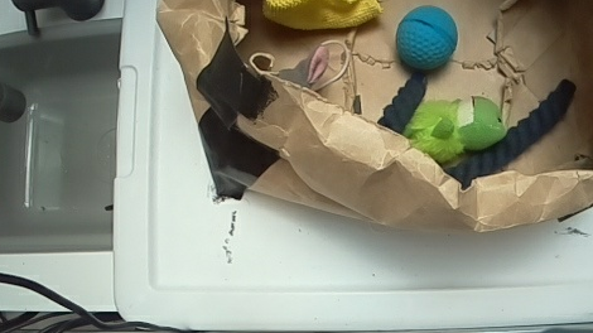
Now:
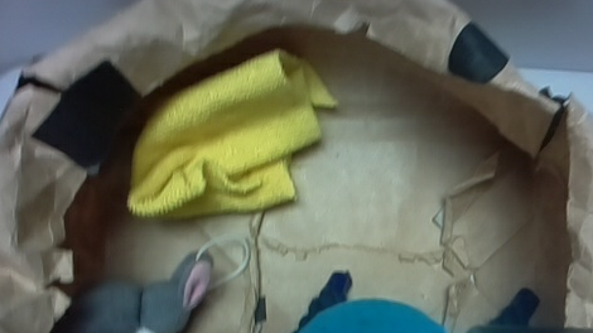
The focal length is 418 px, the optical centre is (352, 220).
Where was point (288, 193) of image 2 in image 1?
[378, 8]
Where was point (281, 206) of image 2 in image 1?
[370, 25]
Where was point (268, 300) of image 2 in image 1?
[362, 98]
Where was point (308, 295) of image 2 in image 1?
[393, 95]
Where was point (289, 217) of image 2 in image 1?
[375, 36]
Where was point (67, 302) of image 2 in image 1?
[243, 34]
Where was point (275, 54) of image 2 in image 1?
out of view
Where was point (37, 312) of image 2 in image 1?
[227, 30]
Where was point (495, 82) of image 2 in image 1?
out of view
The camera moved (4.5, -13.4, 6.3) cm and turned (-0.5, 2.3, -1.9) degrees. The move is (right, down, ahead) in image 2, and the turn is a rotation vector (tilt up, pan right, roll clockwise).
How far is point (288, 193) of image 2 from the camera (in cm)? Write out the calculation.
Match in image 1: (378, 8)
Lens distortion: small
Corrected for the turn = (378, 8) rotated by (0.5, -2.3, 1.9) degrees = (368, 5)
Parallax in y = 5 − 193 = -188 px
Pixels from centre = 5 − 220 = -215 px
Depth = (focal length × move down − pixels from centre × move ahead) / parallax = (418 × (-13.4) − (-215) × 6.3) / (-188) = (-5601.2 − (-1354.5)) / (-188) = -4246.7 / (-188) = 22.6 cm
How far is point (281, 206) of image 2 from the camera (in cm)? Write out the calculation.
Match in image 1: (370, 25)
Lens distortion: small
Corrected for the turn = (370, 25) rotated by (0.5, -2.3, 1.9) degrees = (360, 21)
Parallax in y = 21 − 206 = -185 px
Pixels from centre = 21 − 220 = -199 px
Depth = (focal length × move down − pixels from centre × move ahead) / parallax = (418 × (-13.4) − (-199) × 6.3) / (-185) = (-5601.2 − (-1253.7)) / (-185) = -4347.5 / (-185) = 23.5 cm
